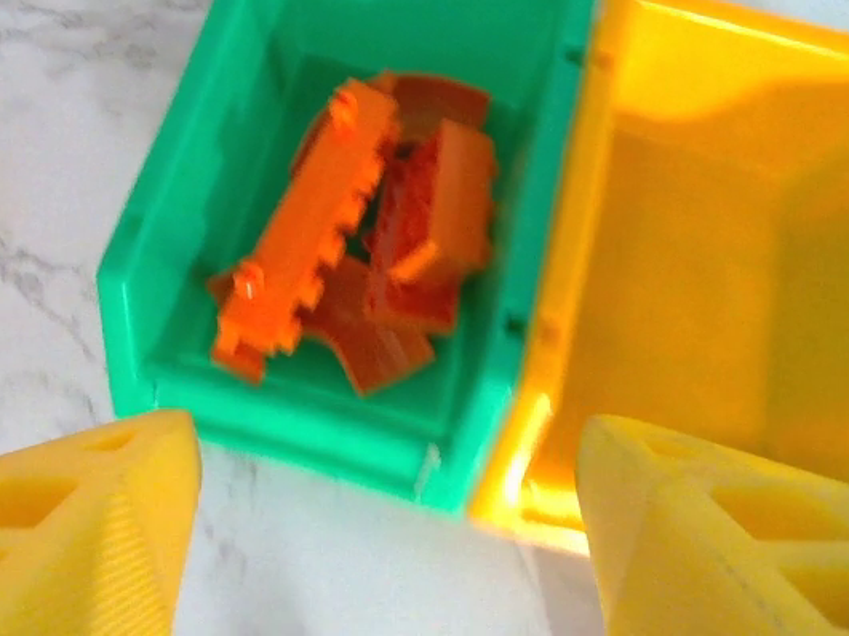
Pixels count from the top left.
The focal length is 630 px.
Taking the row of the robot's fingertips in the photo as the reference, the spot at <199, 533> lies below it.
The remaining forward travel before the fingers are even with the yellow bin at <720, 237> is 16.3 cm.
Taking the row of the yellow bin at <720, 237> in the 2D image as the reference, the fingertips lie below it.
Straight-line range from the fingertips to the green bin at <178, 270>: 13.3 cm.
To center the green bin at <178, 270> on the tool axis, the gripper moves 7.0 cm to the left and 3.5 cm down.
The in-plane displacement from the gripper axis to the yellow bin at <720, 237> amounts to 13.8 cm to the right and 5.1 cm down.
